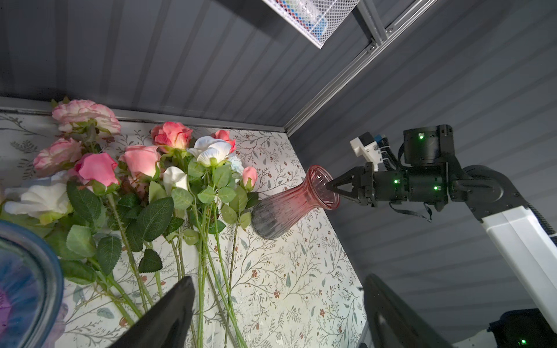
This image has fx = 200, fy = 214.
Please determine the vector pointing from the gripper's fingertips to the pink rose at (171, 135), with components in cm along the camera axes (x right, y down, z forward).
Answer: (-20.8, -12.0, 28.4)
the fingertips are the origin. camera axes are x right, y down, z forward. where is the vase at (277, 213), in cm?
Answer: (-0.3, 4.0, 39.1)
